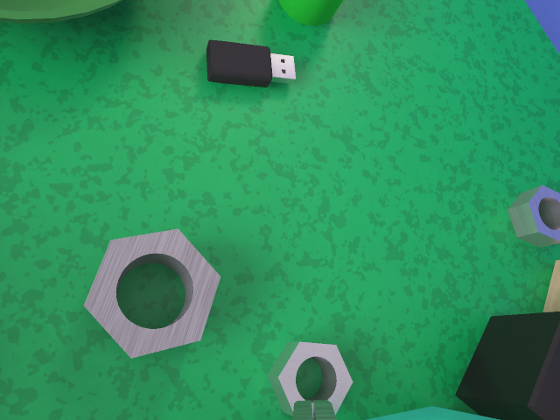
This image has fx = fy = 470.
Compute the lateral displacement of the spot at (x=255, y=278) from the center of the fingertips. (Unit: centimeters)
From here, 1.8 centimeters left.
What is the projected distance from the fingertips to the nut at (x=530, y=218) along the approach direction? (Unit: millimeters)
102 millimeters from the fingertips.
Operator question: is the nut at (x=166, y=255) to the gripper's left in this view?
yes
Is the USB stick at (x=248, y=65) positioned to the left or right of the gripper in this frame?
Left, that's it.
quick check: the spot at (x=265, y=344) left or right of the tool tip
That's left.
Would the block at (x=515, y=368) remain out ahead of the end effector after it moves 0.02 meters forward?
yes
